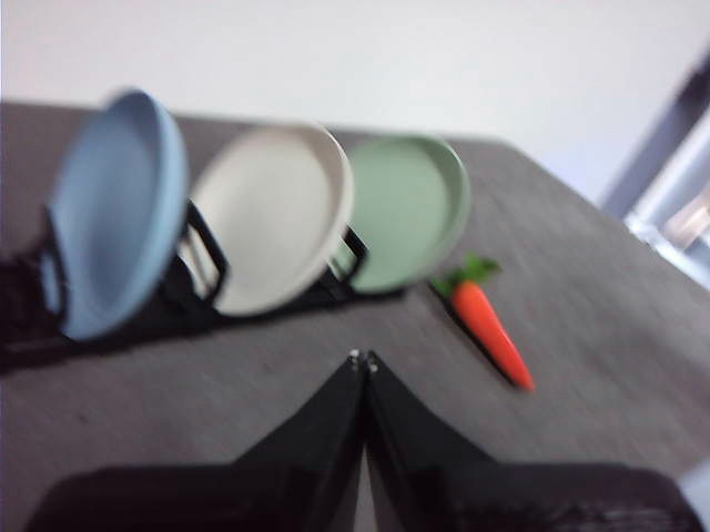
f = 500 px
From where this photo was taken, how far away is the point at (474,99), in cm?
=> 110.0
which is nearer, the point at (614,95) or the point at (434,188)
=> point at (434,188)
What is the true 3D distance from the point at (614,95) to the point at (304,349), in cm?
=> 123.3
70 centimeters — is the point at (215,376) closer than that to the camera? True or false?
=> true
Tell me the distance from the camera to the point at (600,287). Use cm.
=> 76.4
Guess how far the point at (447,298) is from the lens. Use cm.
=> 61.4
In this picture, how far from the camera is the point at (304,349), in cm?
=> 48.5
